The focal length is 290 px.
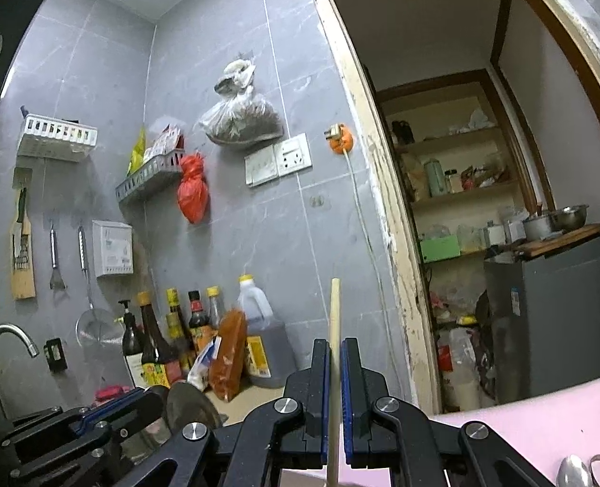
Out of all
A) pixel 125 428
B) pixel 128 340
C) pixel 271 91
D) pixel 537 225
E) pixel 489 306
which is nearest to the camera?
pixel 125 428

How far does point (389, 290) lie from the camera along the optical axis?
0.579 metres

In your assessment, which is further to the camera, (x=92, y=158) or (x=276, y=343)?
(x=92, y=158)

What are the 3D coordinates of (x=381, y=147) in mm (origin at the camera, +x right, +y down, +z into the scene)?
(176, -217, 607)

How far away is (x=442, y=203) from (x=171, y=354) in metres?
1.763

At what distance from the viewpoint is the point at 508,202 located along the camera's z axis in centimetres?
155.8

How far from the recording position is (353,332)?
1.986ft

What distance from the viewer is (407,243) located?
22.96 inches

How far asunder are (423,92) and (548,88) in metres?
0.960

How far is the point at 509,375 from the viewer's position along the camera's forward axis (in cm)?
94.4

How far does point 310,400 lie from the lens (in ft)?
0.265

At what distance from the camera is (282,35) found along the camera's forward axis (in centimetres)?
70.1

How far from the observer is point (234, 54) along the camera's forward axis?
2.534ft

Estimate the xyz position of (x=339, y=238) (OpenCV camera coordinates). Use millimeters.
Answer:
(84, -11, 623)

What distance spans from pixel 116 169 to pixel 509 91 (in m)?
2.075

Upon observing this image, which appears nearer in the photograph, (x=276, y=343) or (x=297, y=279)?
(x=276, y=343)

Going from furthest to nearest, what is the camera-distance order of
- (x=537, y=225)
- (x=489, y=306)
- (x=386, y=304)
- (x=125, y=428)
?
(x=489, y=306) > (x=537, y=225) > (x=386, y=304) > (x=125, y=428)

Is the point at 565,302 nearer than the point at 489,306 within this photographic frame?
Yes

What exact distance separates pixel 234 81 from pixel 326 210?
41.6cm

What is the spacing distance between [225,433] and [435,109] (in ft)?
7.245

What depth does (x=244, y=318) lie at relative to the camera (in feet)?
1.971

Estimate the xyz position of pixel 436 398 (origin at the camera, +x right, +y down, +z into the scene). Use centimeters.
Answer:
(31.8, 36.3, 56.2)

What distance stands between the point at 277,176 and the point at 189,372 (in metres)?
0.536
